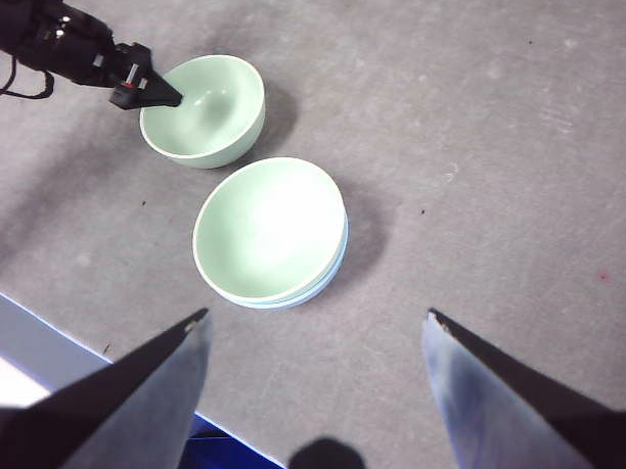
Prompt: Pixel <132, 131> is how far from the camera? Answer in a sentence.
Response: As far as I can tell, pixel <132, 131> is 22.1 inches from the camera.

Prompt: Tell me the distance from the camera to pixel <321, 371>. Answer in a sentence.
Response: As far as I can tell, pixel <321, 371> is 15.7 inches from the camera.

Prompt: Measured from the camera, is pixel <512, 397> farther than pixel <314, 404>?
Response: No

Prompt: does pixel <547, 138> exceed 8 inches in distance from the camera
Response: Yes

Prompt: Distance, pixel <512, 397> to pixel <132, 131>? Answer in a sentence.
Response: Between pixel <512, 397> and pixel <132, 131>, the distance is 22.1 inches.

Prompt: Which is farther away in this picture, pixel <527, 144> or pixel <323, 16>? Answer in a sentence.
Response: For pixel <527, 144> versus pixel <323, 16>, the deeper object is pixel <323, 16>.

